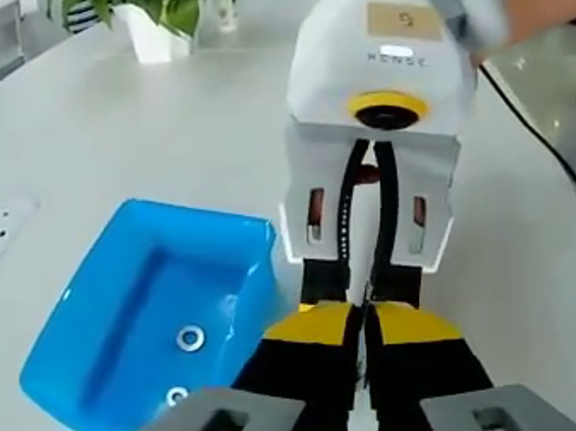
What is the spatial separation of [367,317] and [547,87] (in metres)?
2.888

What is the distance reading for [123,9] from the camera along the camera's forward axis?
52.9 cm

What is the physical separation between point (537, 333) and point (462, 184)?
0.164m

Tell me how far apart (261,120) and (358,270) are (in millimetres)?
241

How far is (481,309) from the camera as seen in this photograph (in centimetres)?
21.8

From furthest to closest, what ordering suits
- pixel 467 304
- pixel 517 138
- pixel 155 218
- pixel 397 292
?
pixel 517 138, pixel 155 218, pixel 467 304, pixel 397 292

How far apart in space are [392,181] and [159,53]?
1.958 feet

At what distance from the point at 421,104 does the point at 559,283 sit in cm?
21.4

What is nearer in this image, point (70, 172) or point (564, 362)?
point (564, 362)

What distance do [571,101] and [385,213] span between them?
8.939 feet

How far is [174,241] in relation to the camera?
0.267 m

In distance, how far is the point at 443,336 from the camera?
83 mm

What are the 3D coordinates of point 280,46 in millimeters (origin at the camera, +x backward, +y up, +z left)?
(-619, 310, 22)

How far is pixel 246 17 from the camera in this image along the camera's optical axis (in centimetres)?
81.2

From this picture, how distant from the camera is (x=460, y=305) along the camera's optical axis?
224 millimetres

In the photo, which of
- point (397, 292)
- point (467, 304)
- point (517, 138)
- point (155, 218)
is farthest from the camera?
point (517, 138)

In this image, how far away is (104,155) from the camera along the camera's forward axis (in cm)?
39.6

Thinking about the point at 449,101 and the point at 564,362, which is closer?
the point at 449,101

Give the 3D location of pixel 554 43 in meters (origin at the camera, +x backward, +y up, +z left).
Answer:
(-2.861, 1.835, -2.957)

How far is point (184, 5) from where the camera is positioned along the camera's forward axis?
1.610ft

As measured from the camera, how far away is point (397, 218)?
161 mm

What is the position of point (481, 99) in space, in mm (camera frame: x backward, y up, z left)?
(-426, 155, -266)

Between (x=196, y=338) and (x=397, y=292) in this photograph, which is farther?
(x=196, y=338)
